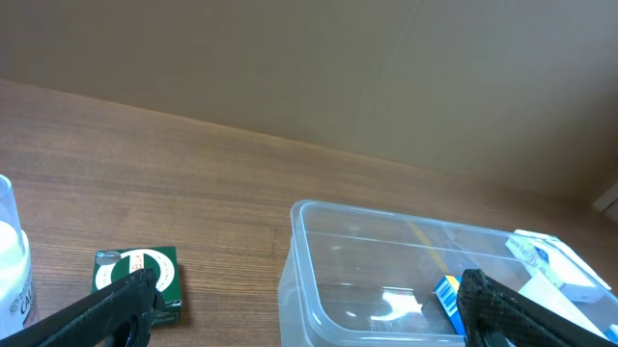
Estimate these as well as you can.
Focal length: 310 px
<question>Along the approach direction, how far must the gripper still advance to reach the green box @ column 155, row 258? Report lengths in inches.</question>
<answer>5.3 inches</answer>
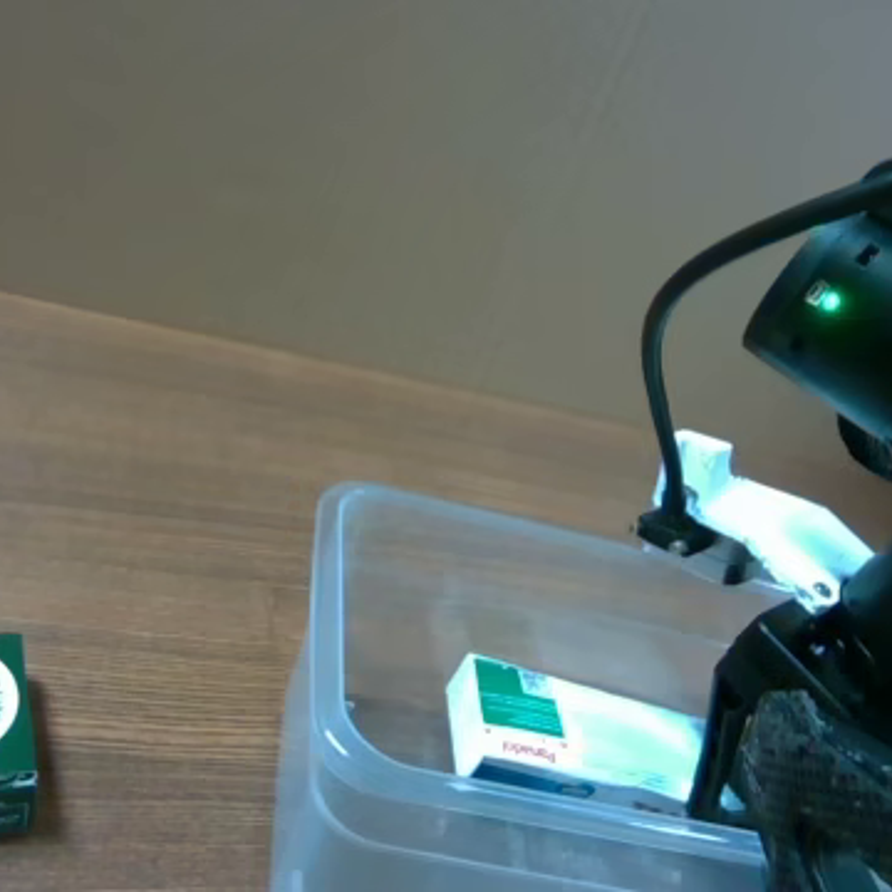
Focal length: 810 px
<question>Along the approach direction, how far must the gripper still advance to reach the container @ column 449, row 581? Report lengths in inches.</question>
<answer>7.2 inches</answer>
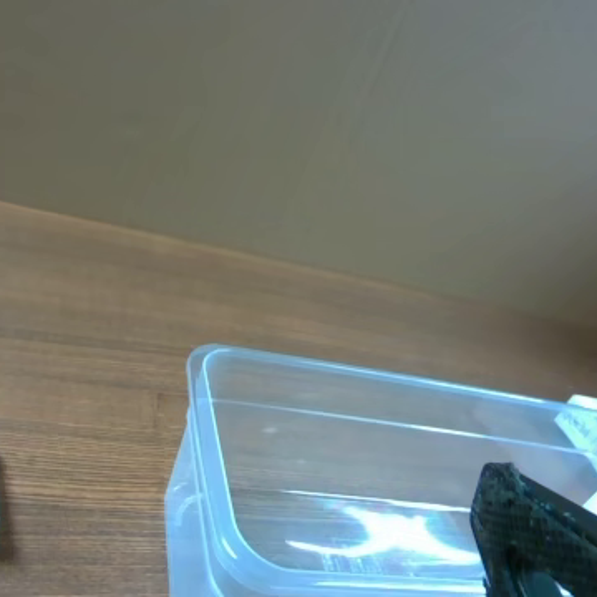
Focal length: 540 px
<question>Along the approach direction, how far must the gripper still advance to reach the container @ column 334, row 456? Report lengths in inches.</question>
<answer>7.5 inches</answer>
